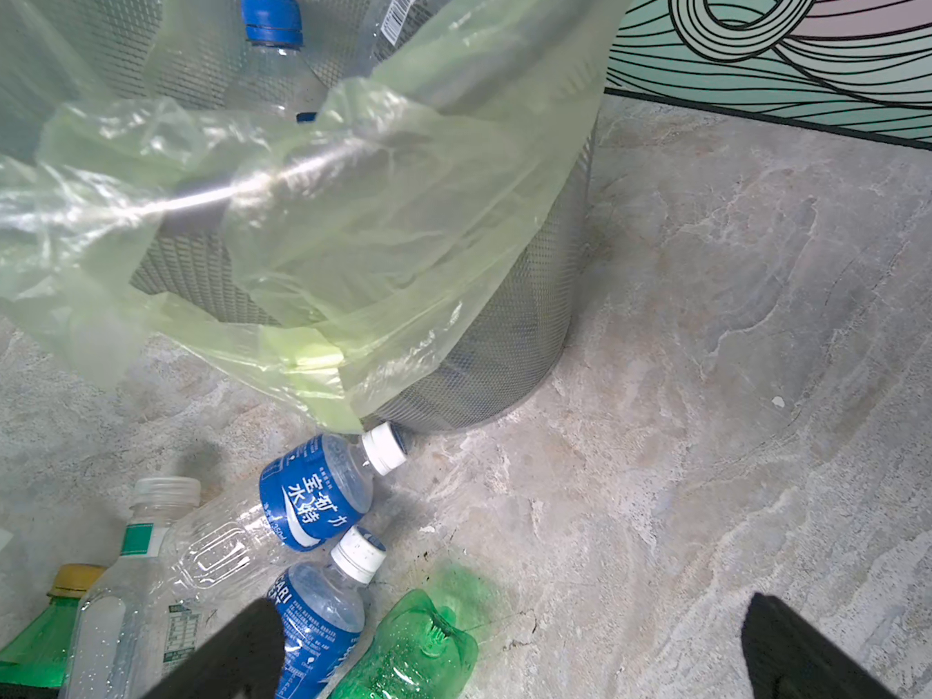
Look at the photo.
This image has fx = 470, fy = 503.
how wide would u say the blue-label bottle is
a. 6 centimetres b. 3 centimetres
a.
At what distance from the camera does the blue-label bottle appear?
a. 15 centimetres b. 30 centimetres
b.
